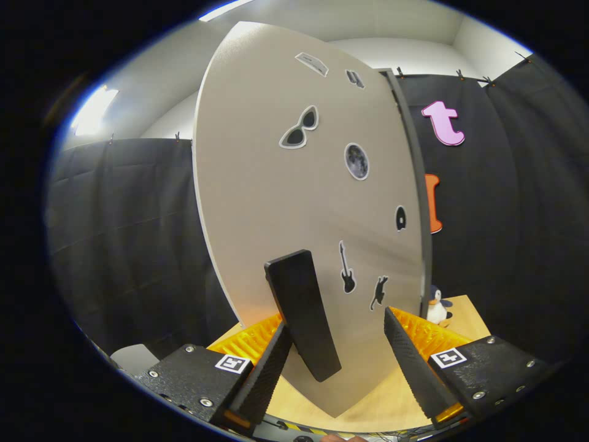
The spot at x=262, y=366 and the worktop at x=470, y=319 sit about seventy-nine centimetres from each other.
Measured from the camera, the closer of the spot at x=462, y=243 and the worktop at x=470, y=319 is the worktop at x=470, y=319.
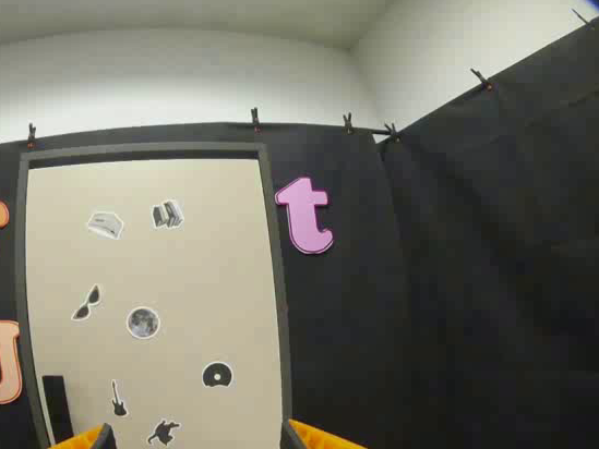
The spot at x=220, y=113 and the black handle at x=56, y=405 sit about one hundred twenty-three centimetres from each other.
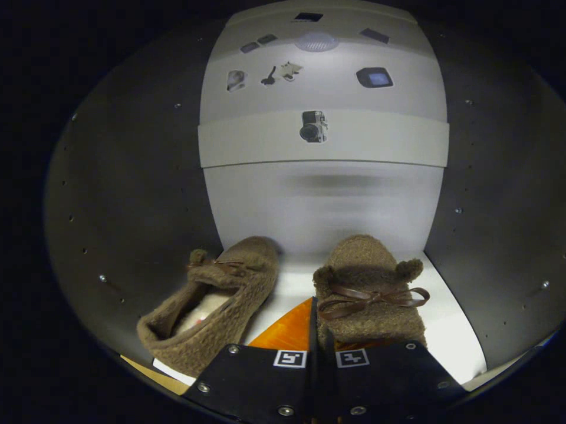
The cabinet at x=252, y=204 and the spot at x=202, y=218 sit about seven centimetres from each other.
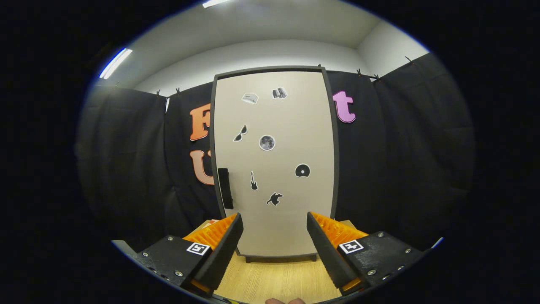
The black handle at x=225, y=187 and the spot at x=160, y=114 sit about one hundred eighteen centimetres from each other.
